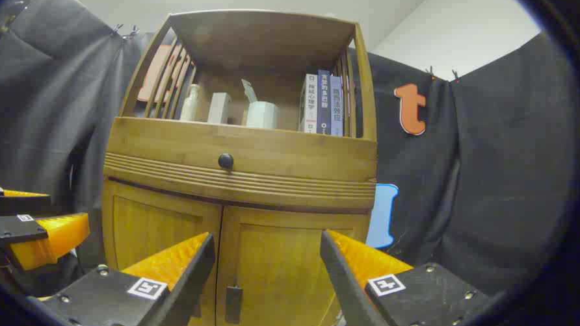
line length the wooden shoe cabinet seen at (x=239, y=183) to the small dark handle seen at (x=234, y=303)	26.4 cm
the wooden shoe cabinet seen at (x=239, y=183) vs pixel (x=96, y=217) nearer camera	the wooden shoe cabinet seen at (x=239, y=183)
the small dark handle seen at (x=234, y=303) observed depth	29.7 cm
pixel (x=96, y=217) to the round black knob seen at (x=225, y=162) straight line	73.1 cm
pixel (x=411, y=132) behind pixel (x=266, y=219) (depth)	56.5 cm
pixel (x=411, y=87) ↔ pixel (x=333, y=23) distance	66.2 cm
